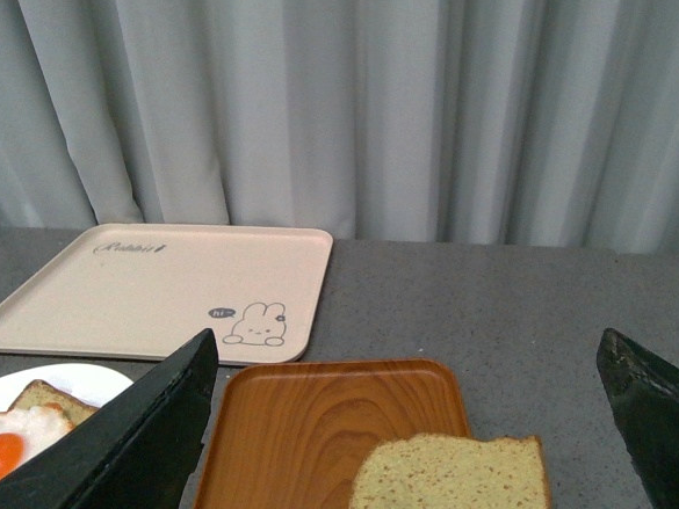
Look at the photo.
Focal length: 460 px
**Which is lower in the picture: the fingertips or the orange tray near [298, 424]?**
the orange tray near [298, 424]

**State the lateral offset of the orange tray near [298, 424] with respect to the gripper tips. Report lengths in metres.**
0.064 m left

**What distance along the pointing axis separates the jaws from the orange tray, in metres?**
0.197 m

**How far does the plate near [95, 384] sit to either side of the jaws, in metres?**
0.254 m left

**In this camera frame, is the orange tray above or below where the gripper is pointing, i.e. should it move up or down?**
down

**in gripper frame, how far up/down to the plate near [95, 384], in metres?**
0.262 m down

